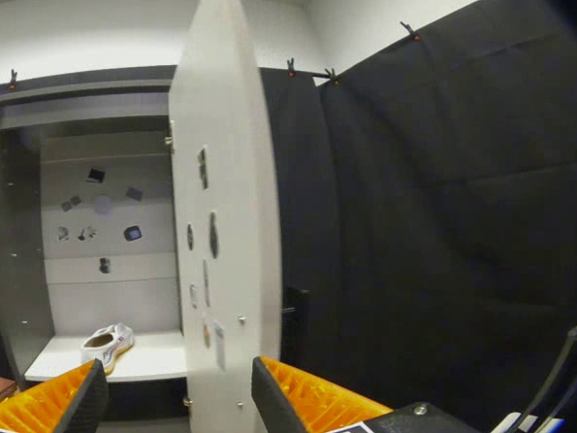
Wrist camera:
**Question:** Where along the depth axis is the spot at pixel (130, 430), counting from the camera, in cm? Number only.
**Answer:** 50.8

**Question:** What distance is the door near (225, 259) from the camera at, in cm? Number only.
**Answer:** 26.0

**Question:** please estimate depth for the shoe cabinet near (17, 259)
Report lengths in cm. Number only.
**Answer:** 47.3

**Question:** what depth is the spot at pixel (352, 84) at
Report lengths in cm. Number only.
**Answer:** 120.0

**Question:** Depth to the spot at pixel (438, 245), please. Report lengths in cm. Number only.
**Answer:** 100.2

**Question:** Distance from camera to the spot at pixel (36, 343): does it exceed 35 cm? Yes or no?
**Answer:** yes

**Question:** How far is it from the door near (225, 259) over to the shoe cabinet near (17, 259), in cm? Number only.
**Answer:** 54.1

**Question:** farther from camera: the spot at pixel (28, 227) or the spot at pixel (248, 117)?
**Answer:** spot at pixel (28, 227)

